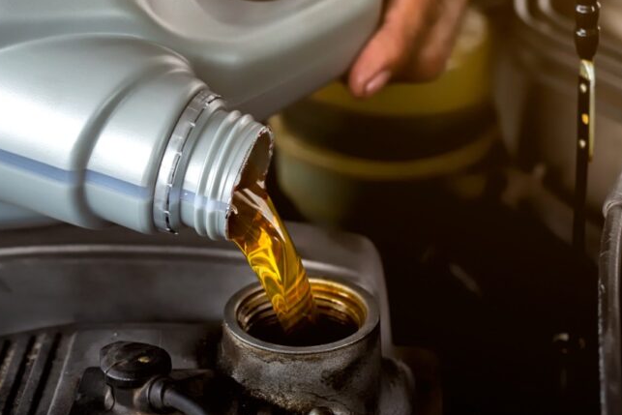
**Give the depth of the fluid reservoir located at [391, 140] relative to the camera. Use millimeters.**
708 mm.

